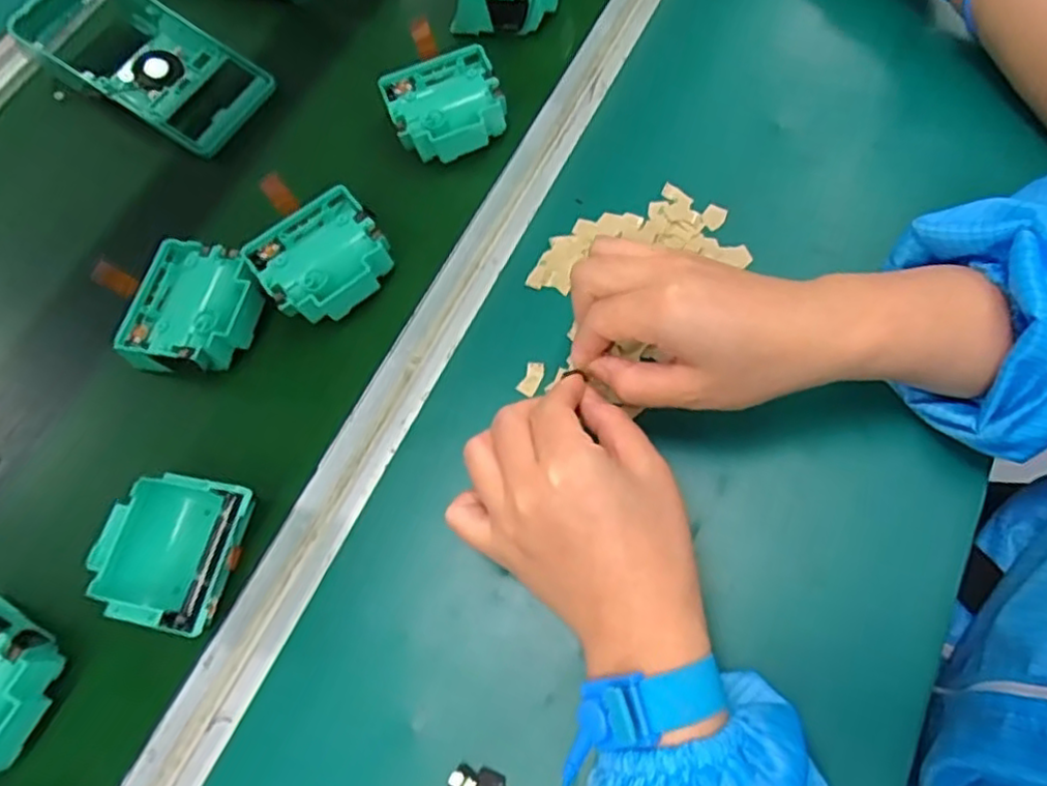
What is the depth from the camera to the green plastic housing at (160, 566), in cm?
36.8
